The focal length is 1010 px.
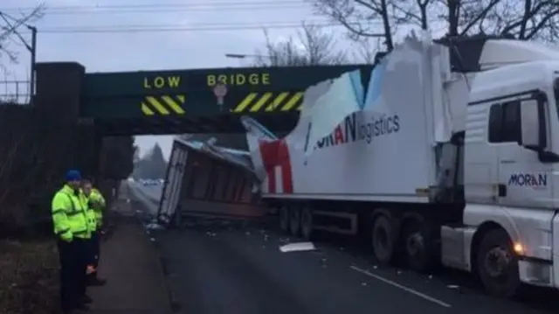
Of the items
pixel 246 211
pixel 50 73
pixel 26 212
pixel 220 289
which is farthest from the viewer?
pixel 246 211

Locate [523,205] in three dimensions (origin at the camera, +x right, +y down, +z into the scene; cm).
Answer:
(305, 60, 1263)

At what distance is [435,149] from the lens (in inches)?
596

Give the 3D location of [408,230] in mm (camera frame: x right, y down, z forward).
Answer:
(2152, 1225, 16875)

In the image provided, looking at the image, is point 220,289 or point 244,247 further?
point 244,247

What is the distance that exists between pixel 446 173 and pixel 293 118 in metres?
13.7

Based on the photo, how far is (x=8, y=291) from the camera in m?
10.5

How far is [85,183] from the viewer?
42.9ft

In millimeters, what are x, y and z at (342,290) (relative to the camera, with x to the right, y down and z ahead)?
(892, 1883, 14234)

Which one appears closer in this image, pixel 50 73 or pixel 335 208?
pixel 335 208

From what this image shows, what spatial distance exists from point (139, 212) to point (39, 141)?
102 feet

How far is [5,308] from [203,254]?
11231 millimetres

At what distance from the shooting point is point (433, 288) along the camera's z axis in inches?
572

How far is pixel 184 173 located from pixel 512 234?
17916mm

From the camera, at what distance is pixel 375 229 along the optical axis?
60.0 feet

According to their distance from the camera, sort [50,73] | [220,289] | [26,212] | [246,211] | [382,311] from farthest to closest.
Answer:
[246,211] > [50,73] > [26,212] > [220,289] > [382,311]

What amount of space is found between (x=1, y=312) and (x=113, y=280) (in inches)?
222

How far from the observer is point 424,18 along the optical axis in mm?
34812

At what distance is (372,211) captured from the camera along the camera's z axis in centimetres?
1898

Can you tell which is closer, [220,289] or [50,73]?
[220,289]

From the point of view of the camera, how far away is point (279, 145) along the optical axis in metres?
26.6

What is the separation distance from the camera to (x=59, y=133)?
80.7ft

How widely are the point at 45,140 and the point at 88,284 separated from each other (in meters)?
10.1
